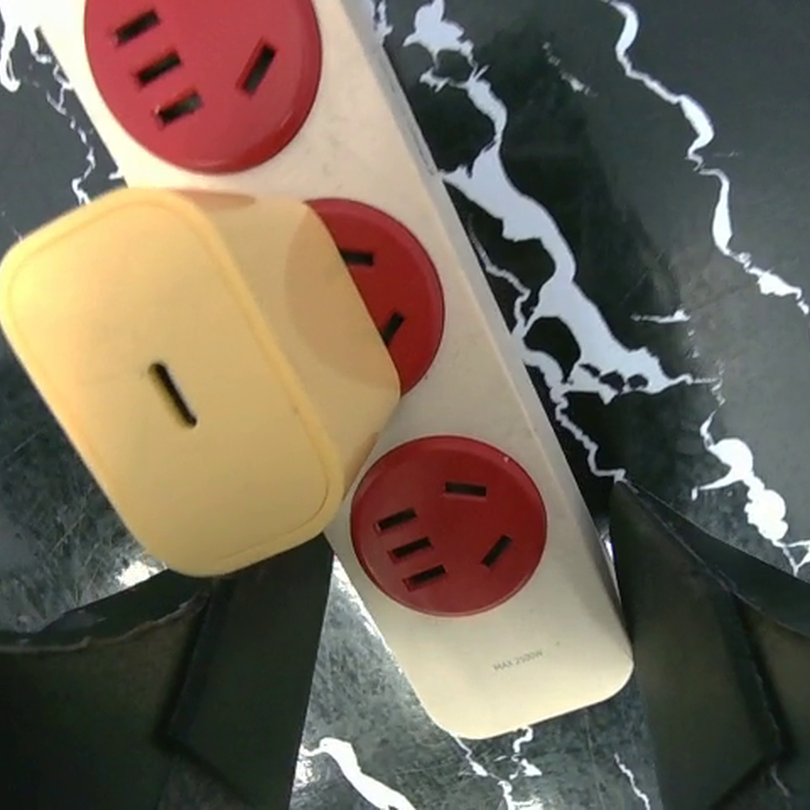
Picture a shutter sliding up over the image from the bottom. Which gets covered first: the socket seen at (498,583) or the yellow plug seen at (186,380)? the socket
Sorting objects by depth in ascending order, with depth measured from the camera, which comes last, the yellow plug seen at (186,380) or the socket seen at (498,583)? the socket
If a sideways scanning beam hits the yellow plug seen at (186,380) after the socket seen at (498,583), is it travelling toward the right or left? left
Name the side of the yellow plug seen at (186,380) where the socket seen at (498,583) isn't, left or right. left
